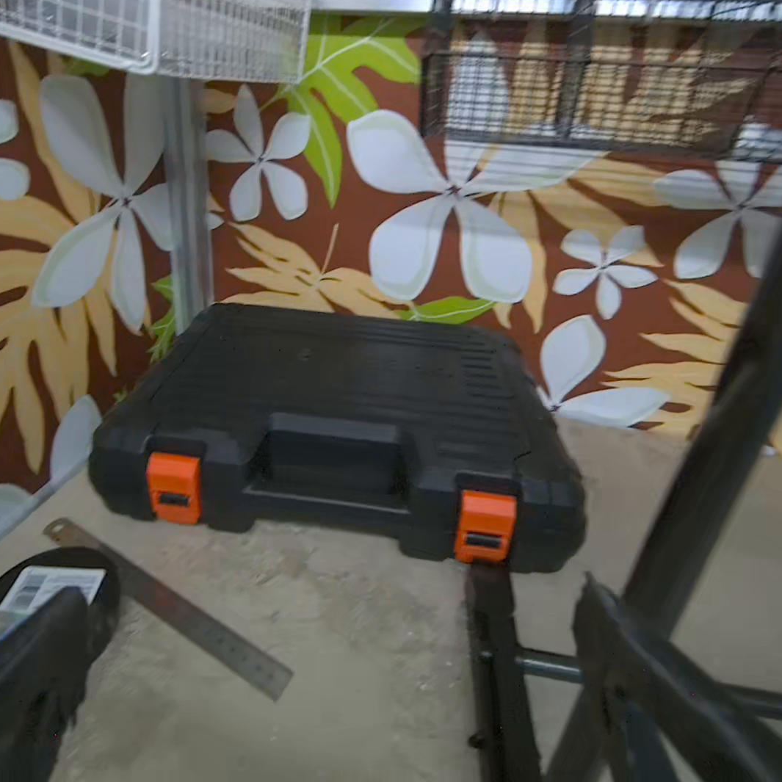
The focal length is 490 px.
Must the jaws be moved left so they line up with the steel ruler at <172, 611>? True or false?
True
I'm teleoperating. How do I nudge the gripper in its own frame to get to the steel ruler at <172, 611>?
10.9 cm to the left, 21.1 cm down, 15.1 cm forward
